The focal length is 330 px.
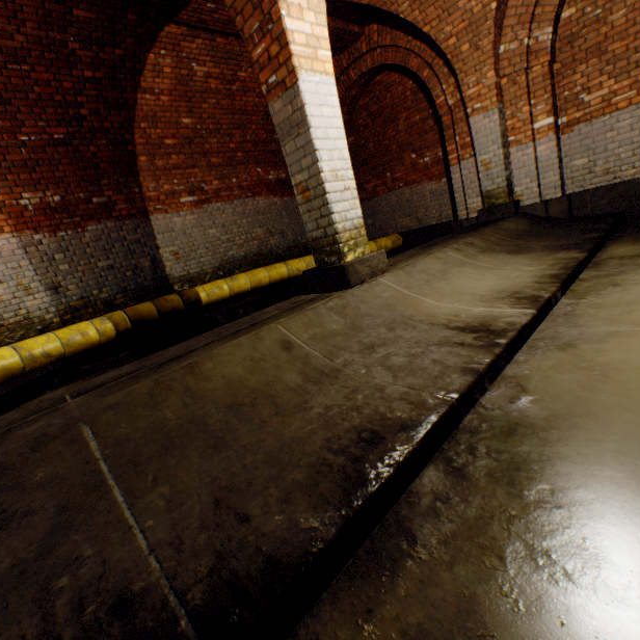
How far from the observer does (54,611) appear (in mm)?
985

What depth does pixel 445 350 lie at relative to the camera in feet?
6.75

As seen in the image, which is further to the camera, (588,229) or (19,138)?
(19,138)

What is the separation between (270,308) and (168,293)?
4.52 metres

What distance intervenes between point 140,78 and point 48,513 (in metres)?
6.93

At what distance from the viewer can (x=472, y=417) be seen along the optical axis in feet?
5.25

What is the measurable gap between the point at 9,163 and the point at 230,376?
6022mm

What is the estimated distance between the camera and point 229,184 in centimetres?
769

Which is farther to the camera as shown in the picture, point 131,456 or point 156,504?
point 131,456

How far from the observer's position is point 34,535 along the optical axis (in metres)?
1.21

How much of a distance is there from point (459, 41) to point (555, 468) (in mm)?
6827

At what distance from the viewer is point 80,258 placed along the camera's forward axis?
5.86m

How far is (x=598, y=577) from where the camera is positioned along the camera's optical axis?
86 centimetres

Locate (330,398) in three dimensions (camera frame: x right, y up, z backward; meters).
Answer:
(0.06, -0.42, -1.78)

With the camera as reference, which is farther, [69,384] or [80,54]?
[80,54]

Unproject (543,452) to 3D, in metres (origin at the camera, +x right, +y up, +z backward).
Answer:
(0.86, -0.51, -1.28)

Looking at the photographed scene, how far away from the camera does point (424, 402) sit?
1.59 m

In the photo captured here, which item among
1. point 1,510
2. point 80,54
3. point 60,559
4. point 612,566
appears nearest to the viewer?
point 612,566

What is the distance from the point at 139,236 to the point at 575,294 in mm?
6919

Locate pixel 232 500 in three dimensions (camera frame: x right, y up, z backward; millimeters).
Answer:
(-331, -678, -1261)

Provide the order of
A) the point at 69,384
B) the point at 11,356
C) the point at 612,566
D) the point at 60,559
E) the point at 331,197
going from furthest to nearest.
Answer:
the point at 69,384, the point at 11,356, the point at 331,197, the point at 60,559, the point at 612,566

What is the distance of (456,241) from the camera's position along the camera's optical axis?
4387mm

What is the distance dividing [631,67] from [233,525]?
7.51 meters
